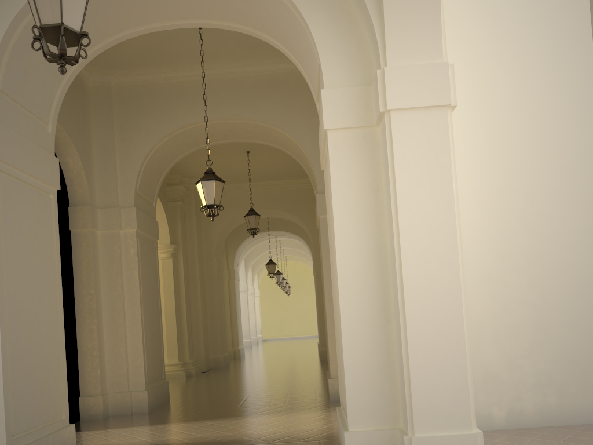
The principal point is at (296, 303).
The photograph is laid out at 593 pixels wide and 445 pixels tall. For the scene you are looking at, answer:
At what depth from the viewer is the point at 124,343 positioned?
977 cm

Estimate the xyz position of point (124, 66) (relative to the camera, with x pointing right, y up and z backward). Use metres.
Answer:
(-3.25, 4.48, -9.61)

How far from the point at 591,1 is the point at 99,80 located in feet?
33.6

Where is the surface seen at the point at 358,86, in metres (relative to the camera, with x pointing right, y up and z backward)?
(0.65, 2.29, -5.34)

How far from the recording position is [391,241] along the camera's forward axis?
5.10 metres

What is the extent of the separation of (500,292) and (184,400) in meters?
7.12

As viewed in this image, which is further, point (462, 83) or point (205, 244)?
point (205, 244)

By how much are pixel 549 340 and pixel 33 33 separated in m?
6.38

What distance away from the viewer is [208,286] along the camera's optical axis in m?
18.4

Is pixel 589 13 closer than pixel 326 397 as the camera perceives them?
Yes

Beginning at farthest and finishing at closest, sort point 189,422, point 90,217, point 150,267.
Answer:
point 150,267 > point 90,217 > point 189,422

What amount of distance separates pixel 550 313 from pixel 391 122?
347 cm

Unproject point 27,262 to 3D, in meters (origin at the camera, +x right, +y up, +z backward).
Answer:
(-3.18, 0.48, -5.99)

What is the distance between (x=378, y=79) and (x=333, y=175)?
39.5 inches

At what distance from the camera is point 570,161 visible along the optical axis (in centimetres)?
665

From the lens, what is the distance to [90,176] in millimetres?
9668

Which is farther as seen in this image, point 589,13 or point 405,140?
point 589,13

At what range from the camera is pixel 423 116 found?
492cm

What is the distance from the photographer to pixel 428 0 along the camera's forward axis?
4.89 meters

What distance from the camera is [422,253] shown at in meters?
4.88

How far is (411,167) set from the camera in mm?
4906

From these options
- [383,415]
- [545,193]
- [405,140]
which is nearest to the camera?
[405,140]

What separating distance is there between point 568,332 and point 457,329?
2.66 m
